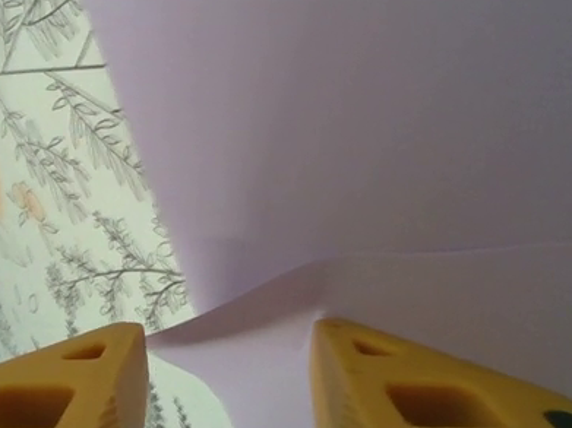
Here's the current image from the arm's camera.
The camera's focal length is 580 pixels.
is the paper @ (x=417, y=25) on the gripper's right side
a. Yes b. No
a. Yes

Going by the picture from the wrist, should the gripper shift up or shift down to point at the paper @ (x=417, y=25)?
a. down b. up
b. up

